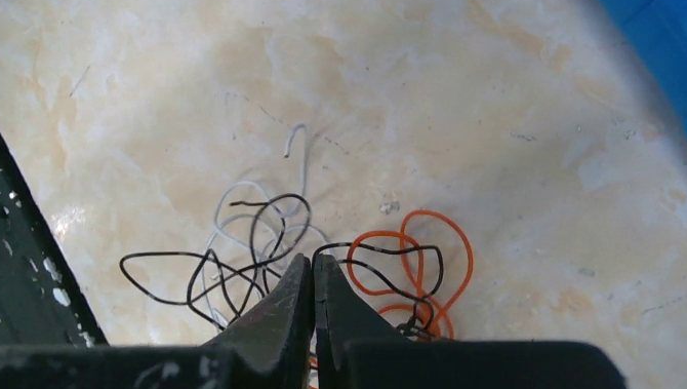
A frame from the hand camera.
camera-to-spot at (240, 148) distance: 216 millimeters
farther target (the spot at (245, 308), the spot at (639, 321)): The spot at (245, 308)
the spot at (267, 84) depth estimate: 214 millimeters
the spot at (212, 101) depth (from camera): 220 millimeters
